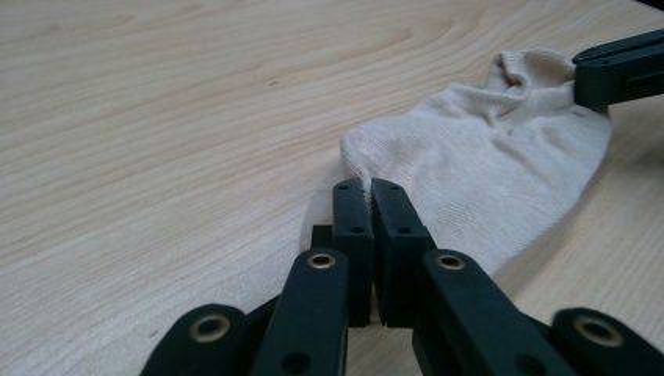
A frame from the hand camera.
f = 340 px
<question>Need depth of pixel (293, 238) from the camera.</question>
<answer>0.133 metres</answer>
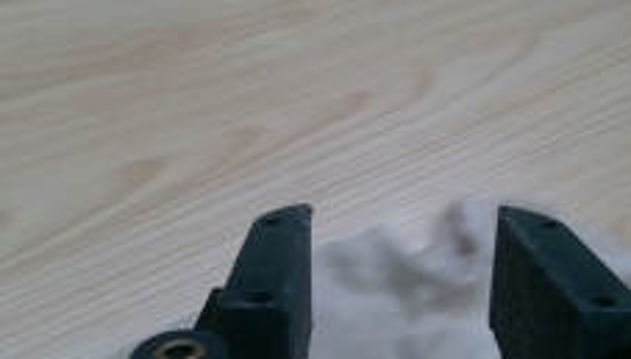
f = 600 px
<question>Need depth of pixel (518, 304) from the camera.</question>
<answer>0.091 metres</answer>
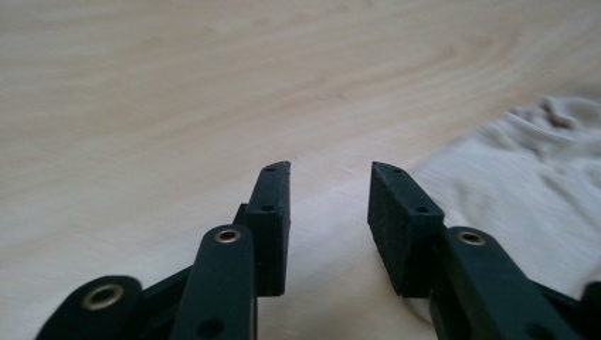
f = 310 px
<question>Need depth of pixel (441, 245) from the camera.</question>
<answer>0.071 metres</answer>
